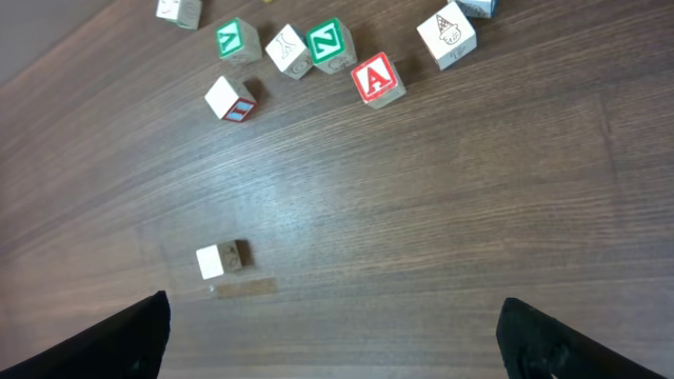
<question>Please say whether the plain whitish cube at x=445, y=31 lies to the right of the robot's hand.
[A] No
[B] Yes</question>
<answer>[B]</answer>
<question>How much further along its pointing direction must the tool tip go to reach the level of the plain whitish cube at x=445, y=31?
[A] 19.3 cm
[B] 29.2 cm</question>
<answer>[A]</answer>
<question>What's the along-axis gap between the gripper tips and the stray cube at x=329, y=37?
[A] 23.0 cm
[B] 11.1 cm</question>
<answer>[A]</answer>
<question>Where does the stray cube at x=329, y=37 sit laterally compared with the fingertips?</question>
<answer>Left: 0.5 cm</answer>
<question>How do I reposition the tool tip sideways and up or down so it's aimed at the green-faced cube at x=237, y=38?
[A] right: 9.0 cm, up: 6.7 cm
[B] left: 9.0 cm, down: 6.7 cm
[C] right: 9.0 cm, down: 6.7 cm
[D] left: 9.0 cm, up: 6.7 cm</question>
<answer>[D]</answer>
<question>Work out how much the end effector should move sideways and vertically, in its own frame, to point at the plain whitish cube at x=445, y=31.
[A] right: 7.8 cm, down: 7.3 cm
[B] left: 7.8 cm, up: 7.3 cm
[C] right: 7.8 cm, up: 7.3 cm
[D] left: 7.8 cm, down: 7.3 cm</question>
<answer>[C]</answer>
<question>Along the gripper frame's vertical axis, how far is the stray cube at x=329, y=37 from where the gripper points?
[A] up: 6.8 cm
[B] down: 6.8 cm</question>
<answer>[A]</answer>
